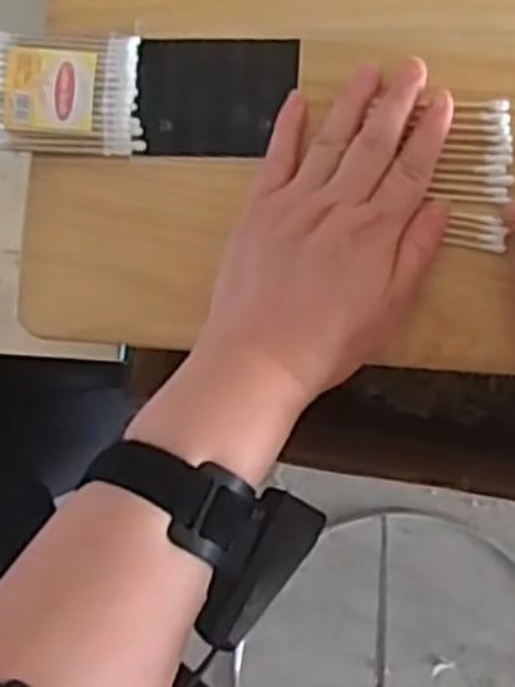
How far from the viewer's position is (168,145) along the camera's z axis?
1.477 ft

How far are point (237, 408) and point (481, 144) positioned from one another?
0.577 feet

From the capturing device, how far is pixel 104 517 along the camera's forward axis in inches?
13.95

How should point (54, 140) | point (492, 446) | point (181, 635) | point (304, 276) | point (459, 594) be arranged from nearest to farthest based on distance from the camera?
1. point (181, 635)
2. point (304, 276)
3. point (54, 140)
4. point (492, 446)
5. point (459, 594)

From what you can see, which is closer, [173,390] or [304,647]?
[173,390]

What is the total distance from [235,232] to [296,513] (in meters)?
0.135

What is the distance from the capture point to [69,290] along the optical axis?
46.2cm

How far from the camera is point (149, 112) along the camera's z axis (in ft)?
1.485

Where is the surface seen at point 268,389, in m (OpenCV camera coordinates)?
(0.005, 0.019, 0.388)

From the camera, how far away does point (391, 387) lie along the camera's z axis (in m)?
0.814

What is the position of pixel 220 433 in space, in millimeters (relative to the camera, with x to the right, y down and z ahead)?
(-14, 37, 375)

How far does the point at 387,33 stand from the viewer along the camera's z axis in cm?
43.0

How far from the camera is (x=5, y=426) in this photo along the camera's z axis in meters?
0.610

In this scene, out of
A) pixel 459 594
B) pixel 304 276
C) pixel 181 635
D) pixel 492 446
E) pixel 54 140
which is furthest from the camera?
pixel 459 594

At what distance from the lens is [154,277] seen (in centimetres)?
45.3

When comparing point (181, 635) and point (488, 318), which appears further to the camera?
point (488, 318)

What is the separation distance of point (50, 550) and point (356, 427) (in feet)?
1.615

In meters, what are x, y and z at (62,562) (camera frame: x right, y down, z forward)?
(-0.072, 0.080, 0.348)

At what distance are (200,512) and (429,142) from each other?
7.89 inches

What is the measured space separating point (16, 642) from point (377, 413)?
52.3 centimetres

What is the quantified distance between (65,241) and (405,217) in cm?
17.4

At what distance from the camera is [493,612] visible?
36.05 inches

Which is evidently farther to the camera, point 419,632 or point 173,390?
point 419,632
